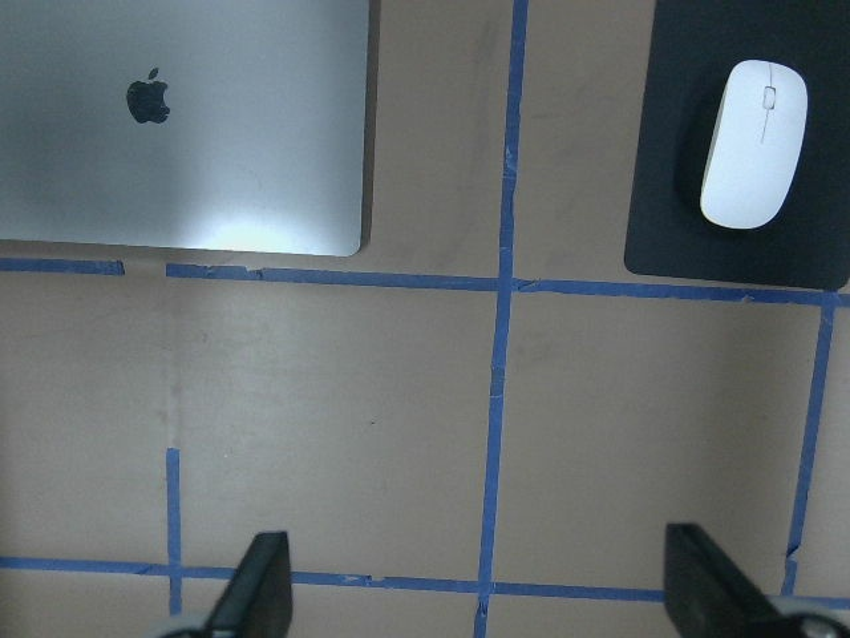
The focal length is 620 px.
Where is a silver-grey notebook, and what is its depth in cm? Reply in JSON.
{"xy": [186, 134], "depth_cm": 43.5}
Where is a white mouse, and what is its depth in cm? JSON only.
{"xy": [753, 142], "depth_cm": 41.2}
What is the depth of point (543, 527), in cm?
48.1
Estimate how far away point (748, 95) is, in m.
0.408
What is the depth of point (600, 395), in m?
0.464
